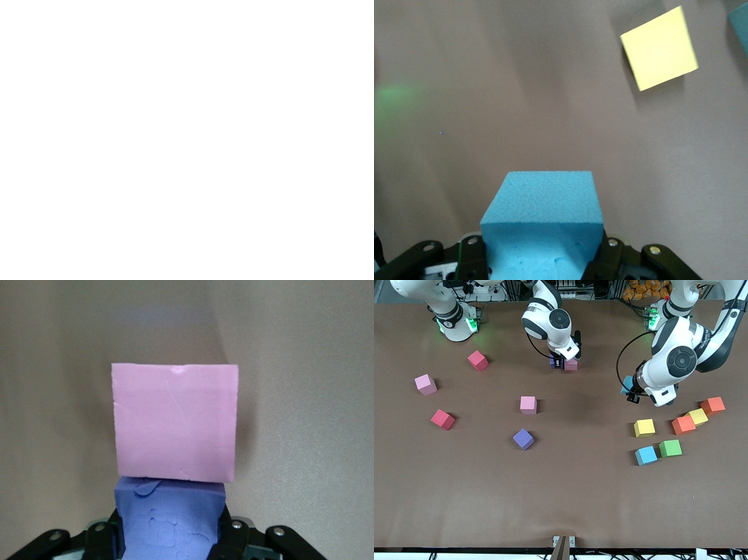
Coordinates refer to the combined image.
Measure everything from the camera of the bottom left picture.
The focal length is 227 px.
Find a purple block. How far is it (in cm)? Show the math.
Location: (172, 518)
Edge pixels: (121, 518), (219, 518)
Size in the image = 219 - 121 = 98 px
Real size ≈ 5.4 cm
Depth = focal length · real size / size in the image = 227 · 5.4 / 98 = 12.5 cm
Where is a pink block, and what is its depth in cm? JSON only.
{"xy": [175, 423], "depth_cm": 11.4}
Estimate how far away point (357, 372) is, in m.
0.147
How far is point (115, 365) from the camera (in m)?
0.113
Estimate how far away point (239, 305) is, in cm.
15.4
